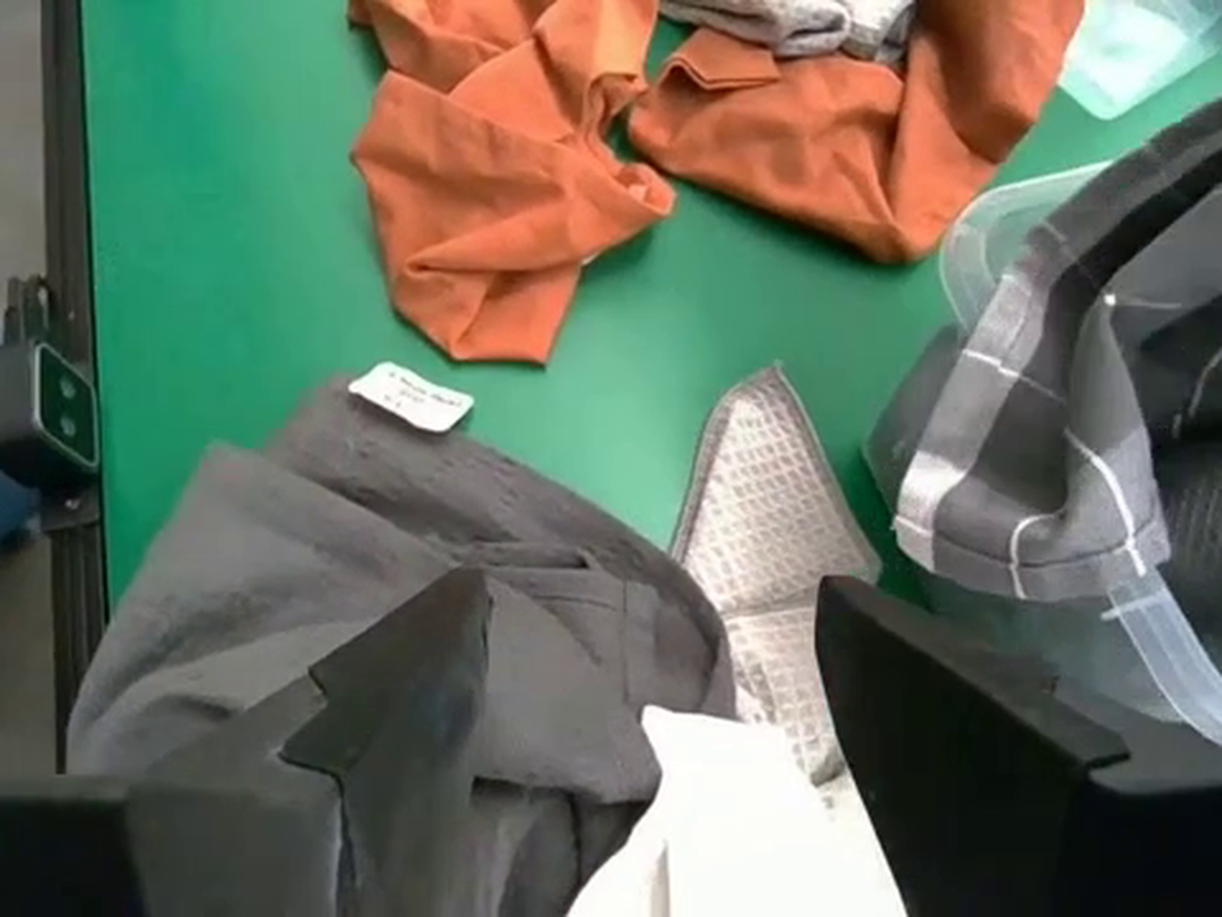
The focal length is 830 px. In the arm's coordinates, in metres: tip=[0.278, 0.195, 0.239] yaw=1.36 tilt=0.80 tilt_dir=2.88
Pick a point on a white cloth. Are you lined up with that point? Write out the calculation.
White cloth: pixel (711, 829)
Where the gripper would land if lowered straight down: (573, 751)
Gap right in the image ~ 0.048 m
Gap up in the image ~ -0.023 m
Image right, in the arm's axes = (cos(yaw), sin(yaw)) = (cos(1.36), sin(1.36)) = (0.209, 0.978)
Image up, in the arm's axes = (-sin(yaw), cos(yaw)) = (-0.978, 0.209)
Move = gap right * image right + gap up * image up = 0.048 * (0.209, 0.978) + (-0.023) * (-0.978, 0.209) = (0.033, 0.042) m
Goal = tip + move = (0.278, 0.195) + (0.033, 0.042) = (0.311, 0.237) m
Distance to move = sqrt(0.033**2 + 0.042**2) = 0.053 m
Lined up (within 0.02 m)? 0.053 >= 0.02, so no
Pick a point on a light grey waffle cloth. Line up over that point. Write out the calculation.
Light grey waffle cloth: pixel (775, 497)
Where the gripper would land if lowered straight down: (573, 751)
Gap right in the image ~ 0.096 m
Gap up in the image ~ 0.117 m
Image right, in the arm's axes = (cos(yaw), sin(yaw)) = (cos(1.36), sin(1.36)) = (0.209, 0.978)
Image up, in the arm's axes = (-sin(yaw), cos(yaw)) = (-0.978, 0.209)
Move = gap right * image right + gap up * image up = 0.096 * (0.209, 0.978) + 0.117 * (-0.978, 0.209) = (-0.094, 0.118) m
Goal = tip + move = (0.278, 0.195) + (-0.094, 0.118) = (0.184, 0.313) m
Distance to move = sqrt((-0.094)**2 + 0.118**2) = 0.151 m
Lined up before the move (within 0.02 m)? 0.151 >= 0.02, so no
